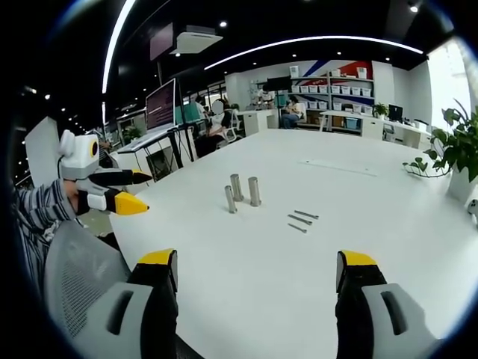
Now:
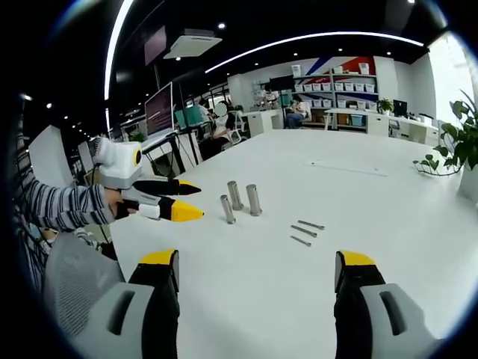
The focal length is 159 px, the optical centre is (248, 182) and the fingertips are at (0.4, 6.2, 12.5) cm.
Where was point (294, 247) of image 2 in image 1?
[291, 235]
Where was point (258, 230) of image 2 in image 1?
[258, 219]
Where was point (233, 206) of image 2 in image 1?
[234, 197]
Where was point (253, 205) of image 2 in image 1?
[253, 196]
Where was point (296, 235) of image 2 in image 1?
[292, 223]
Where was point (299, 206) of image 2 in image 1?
[295, 198]
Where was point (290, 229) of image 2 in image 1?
[288, 218]
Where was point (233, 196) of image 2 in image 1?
[235, 188]
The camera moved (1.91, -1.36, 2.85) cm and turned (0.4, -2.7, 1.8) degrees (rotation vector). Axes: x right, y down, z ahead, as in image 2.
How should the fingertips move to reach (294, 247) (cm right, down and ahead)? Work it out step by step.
Same point in image 1: (291, 235)
Lens distortion: too large to triangulate
Depth ≈ 23.3 cm
Right of the camera ≈ 7.3 cm
Down from the camera ≈ 10.4 cm
Offset = (right, down, depth) - fingertips = (7.3, 10.4, 23.3) - (0.4, 6.2, 12.5) = (6.9, 4.2, 10.8) cm
Would closing now pinch that exact spot? no
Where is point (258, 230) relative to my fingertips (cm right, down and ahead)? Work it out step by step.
Same point in image 1: (258, 219)
Lens distortion: too large to triangulate
Depth ≈ 28.3 cm
Right of the camera ≈ 1.9 cm
Down from the camera ≈ 8.8 cm
Offset = (right, down, depth) - fingertips = (1.9, 8.8, 28.3) - (0.4, 6.2, 12.5) = (1.5, 2.6, 15.8) cm
Would closing now pinch that exact spot? no
